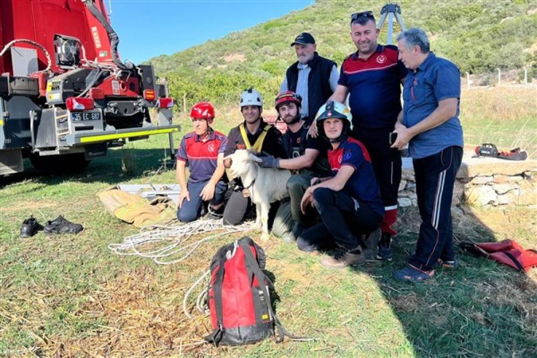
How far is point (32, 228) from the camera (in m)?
4.391
